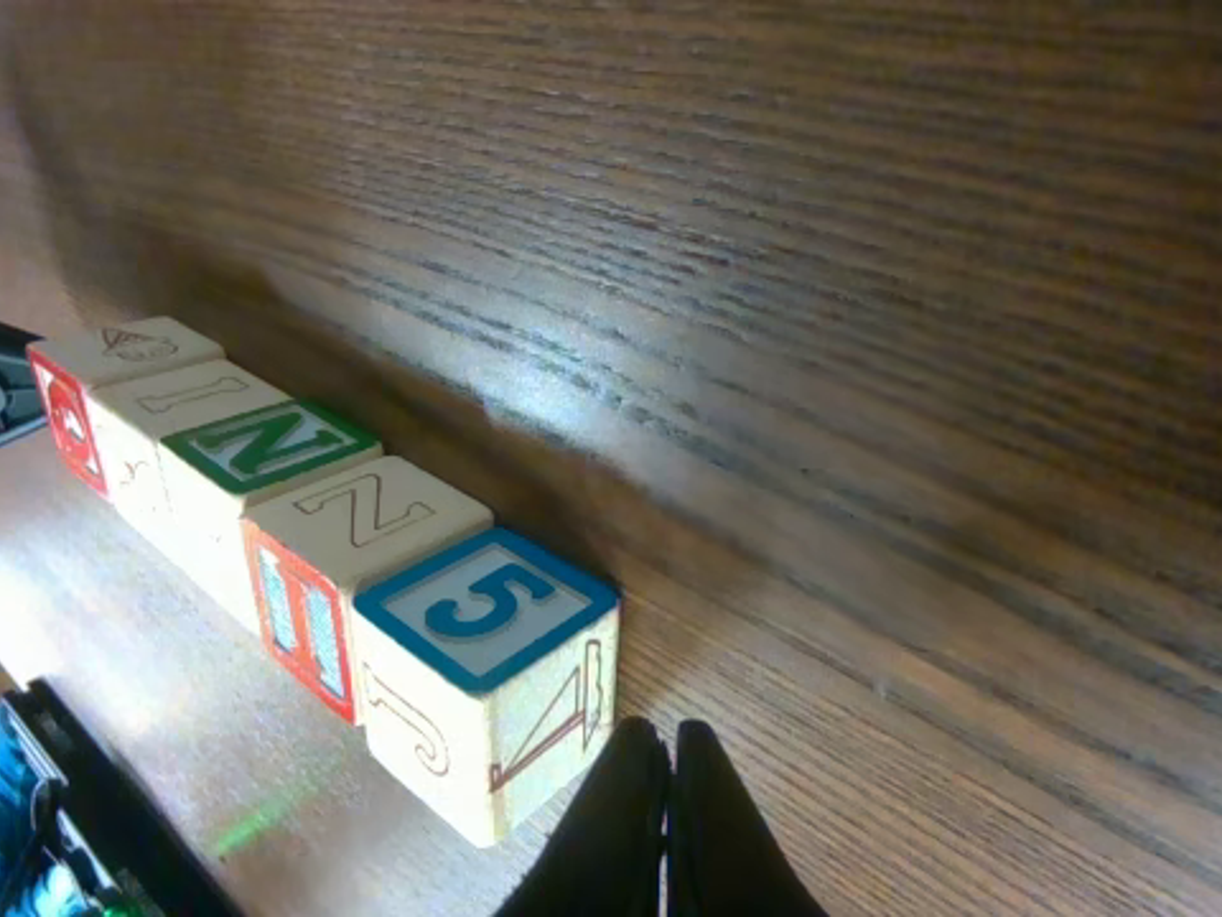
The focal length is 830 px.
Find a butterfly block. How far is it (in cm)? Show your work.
Position in the image: (482, 627)
Edge pixels: (393, 770), (572, 568)
Size in pixels = √((572 − 393)² + (770 − 568)²) = 270 px
True size ≈ 4.2 cm
Depth = focal length × true size / size in pixels = 830 × 4.2 / 270 = 12.9 cm
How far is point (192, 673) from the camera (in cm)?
29.5
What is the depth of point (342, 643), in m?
0.127
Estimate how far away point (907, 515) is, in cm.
9.3
